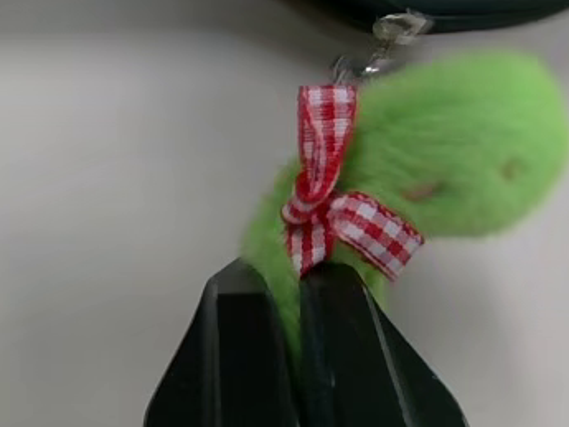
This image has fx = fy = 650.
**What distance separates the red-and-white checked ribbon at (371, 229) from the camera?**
about 88 mm

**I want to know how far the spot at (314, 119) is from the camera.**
about 90 mm

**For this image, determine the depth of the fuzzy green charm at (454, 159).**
about 92 mm

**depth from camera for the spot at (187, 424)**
about 66 mm

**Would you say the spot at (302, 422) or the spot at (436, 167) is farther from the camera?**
the spot at (436, 167)

